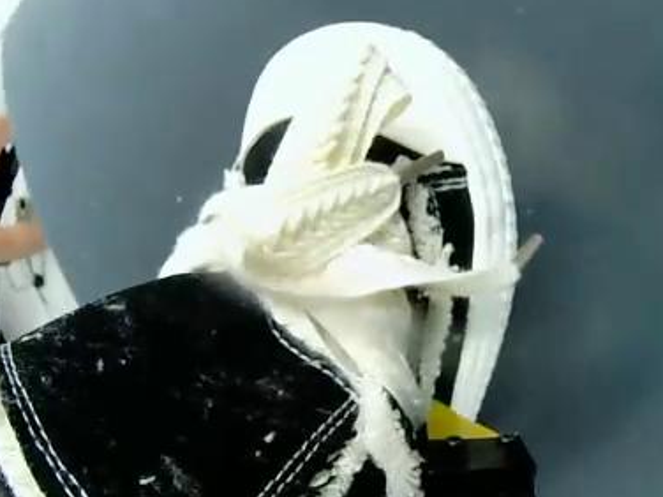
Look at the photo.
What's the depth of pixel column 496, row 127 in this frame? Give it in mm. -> Approx. 192 millimetres
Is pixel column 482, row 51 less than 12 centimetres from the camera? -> No
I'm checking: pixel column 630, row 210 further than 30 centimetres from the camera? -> No
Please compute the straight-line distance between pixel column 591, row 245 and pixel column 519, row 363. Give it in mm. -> Approx. 85 millimetres
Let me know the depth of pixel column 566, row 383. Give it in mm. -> Approx. 190 millimetres
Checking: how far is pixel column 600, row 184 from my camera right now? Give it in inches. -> Approx. 7 inches
